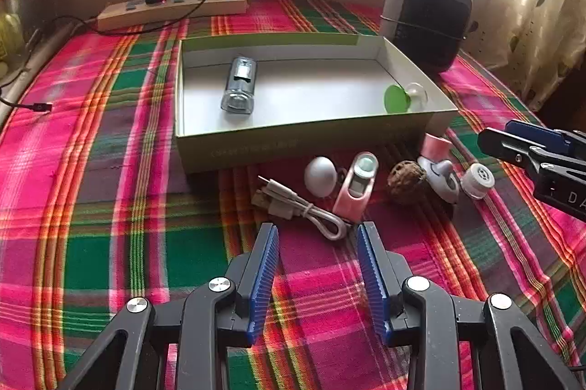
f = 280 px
Question: Which is nearer in depth, the green-and-white spool at pixel 402,97 or the walnut at pixel 406,179?
(A) the walnut (B) the green-and-white spool
Answer: (A) the walnut

Question: Q: distance between the walnut at pixel 406,179 and the grey heater at pixel 427,15?
(A) 14 cm (B) 9 cm (C) 24 cm
Answer: (C) 24 cm

Question: Estimate, in the real 3D scene, the distance from the open box at pixel 317,138 to the black flashlight at pixel 240,88.
(A) 11 cm (B) 8 cm
Answer: (B) 8 cm

Question: how far apart the white cap at pixel 477,179 and the green-and-white spool at pixel 402,97
(A) 21 cm (B) 5 cm (C) 10 cm
Answer: (C) 10 cm

